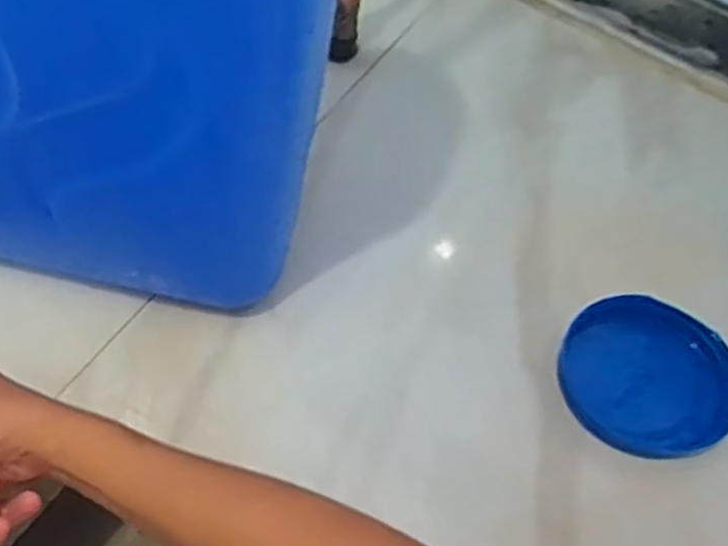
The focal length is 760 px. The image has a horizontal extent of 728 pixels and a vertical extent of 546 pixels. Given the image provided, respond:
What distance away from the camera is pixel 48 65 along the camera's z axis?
37.9 cm

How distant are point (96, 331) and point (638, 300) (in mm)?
414

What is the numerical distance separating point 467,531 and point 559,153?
352mm

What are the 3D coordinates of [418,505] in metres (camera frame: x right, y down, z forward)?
(0.038, 0.164, 0.531)

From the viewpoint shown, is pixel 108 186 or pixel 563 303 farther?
pixel 563 303

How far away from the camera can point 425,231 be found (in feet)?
2.132

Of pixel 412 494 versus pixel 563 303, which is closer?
pixel 412 494

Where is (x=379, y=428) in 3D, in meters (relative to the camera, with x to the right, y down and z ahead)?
(0.011, 0.114, 0.555)

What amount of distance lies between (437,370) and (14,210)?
319 mm

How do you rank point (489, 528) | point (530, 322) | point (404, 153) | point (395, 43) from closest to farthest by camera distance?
point (489, 528)
point (530, 322)
point (404, 153)
point (395, 43)

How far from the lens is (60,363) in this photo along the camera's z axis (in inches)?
20.99

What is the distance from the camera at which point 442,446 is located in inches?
21.75

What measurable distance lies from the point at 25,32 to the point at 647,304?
18.90 inches

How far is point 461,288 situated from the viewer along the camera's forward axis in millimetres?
616

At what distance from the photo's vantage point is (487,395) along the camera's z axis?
57.6 cm

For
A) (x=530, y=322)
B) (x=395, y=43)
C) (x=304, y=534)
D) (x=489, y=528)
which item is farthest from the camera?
(x=395, y=43)

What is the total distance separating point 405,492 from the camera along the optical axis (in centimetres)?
53.6

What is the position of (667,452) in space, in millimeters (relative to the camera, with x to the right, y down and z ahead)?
(215, 132, 579)

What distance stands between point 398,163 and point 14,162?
347 millimetres

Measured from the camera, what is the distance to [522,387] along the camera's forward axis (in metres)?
0.585

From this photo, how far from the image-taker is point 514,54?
779 mm

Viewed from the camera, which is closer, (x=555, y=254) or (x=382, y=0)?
(x=555, y=254)

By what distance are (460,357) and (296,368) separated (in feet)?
0.403
